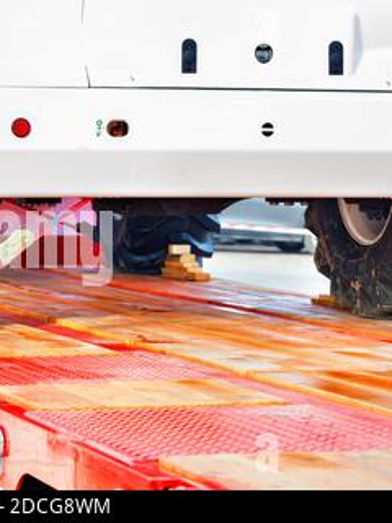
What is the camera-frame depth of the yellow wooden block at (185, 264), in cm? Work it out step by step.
Edges: (164, 264), (200, 266)
Physical size across the line of sight ≈ 18.9 cm
Size in the image = sqrt((200 - 164)^2 + (266 - 264)^2) = 36 px
Focal length ≈ 1500 px
Distance from the camera = focal length * physical size / size in the image = 1500 * 18.9 / 36 = 787.5 cm
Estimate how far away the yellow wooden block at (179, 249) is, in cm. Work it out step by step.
Edges: (168, 250), (191, 250)
Physical size across the line of sight ≈ 12.1 cm
Size in the image = 191 - 168 = 23 px
Distance from the camera = focal length * physical size / size in the image = 1500 * 12.1 / 23 = 789.1 cm
